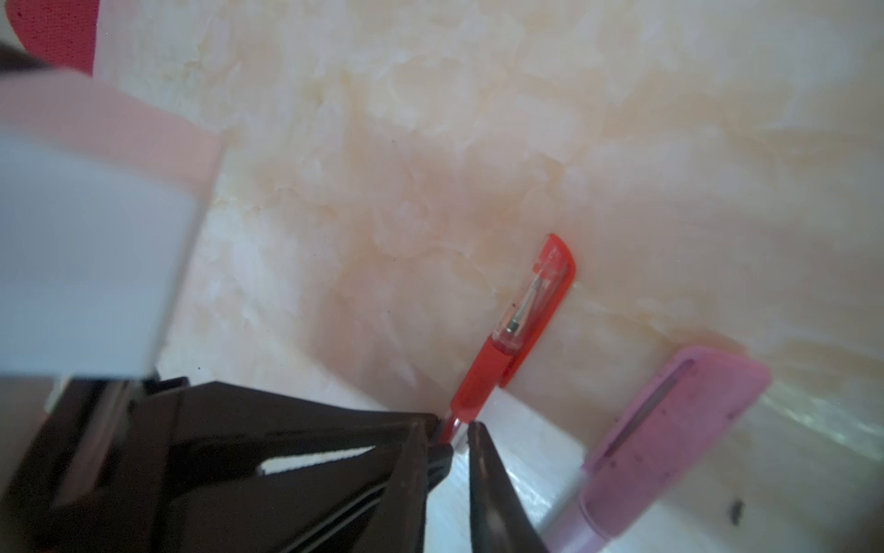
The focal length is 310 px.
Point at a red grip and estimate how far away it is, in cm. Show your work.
Position in the image: (478, 378)
Edge pixels: (458, 418), (499, 350)
Size in the image = sqrt((499 - 458)^2 + (418 - 350)^2) = 79 px
True size ≈ 2.9 cm
Depth = focal length * true size / size in the image = 310 * 2.9 / 79 = 11.4 cm
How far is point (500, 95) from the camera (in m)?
0.110
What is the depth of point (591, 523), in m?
0.089
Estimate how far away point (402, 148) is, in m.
0.132
